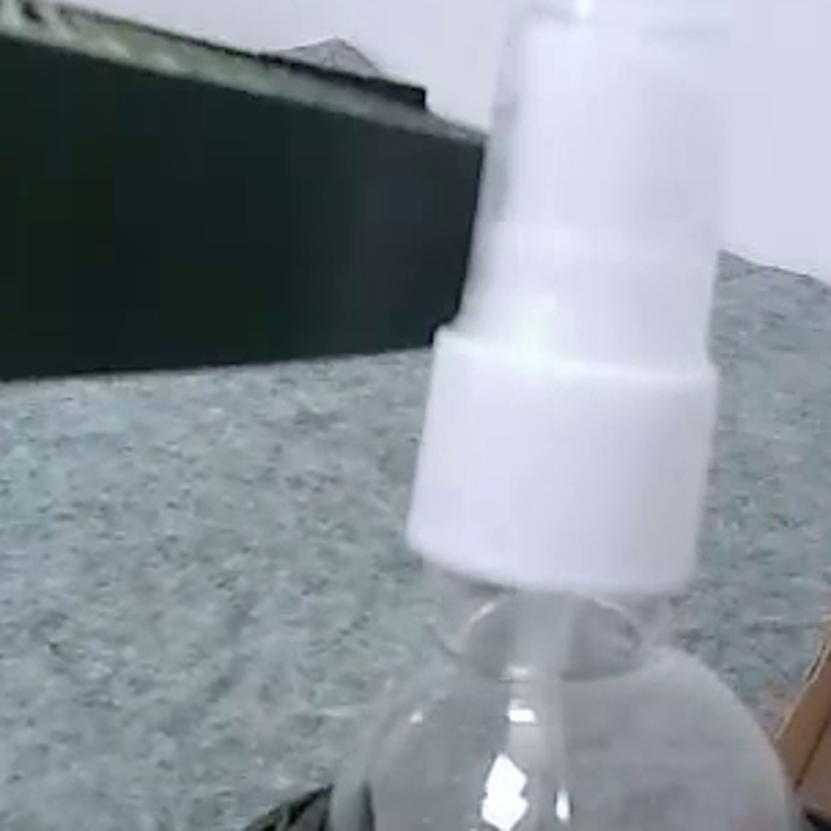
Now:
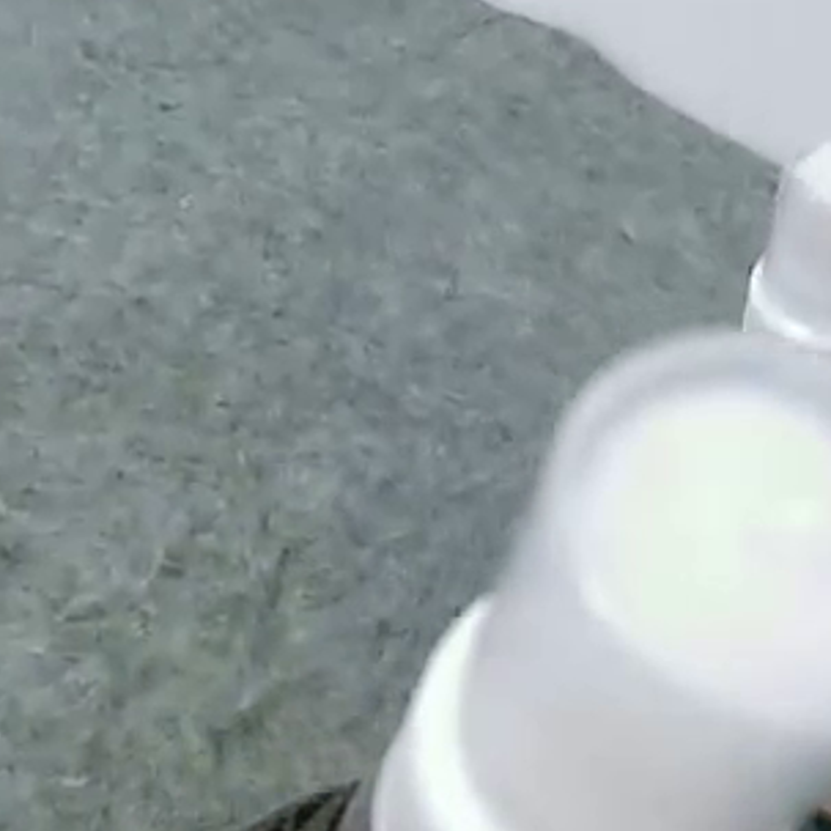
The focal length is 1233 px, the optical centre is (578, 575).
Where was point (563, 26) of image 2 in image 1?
[809, 273]
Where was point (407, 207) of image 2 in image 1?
hidden
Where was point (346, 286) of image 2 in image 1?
hidden
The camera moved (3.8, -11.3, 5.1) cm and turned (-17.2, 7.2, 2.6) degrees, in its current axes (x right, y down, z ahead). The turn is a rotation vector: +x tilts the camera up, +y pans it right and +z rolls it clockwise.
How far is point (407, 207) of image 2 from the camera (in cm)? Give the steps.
Match in image 1: hidden, so can't triangulate
Estimated depth ~ 44.1 cm
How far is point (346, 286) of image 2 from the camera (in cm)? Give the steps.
Match in image 1: hidden, so can't triangulate
Estimated depth ~ 41.5 cm
